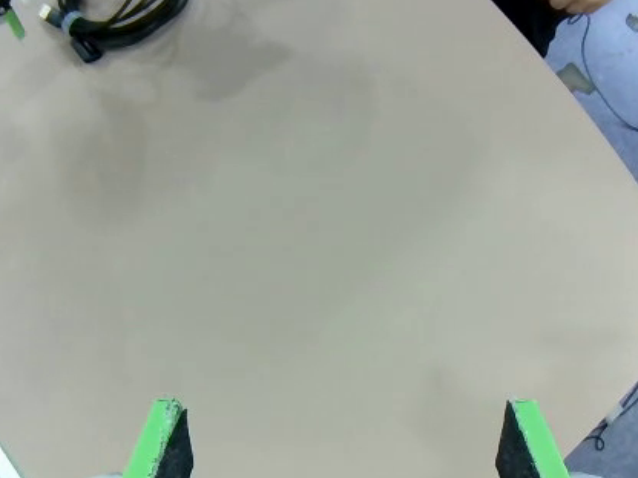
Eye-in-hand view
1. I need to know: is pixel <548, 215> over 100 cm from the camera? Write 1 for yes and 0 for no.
0
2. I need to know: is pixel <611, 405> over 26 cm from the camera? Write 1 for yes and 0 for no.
1
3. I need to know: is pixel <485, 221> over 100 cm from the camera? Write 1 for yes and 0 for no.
0
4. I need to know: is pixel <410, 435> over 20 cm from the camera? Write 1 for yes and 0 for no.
1
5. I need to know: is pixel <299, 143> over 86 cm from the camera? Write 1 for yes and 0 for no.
0
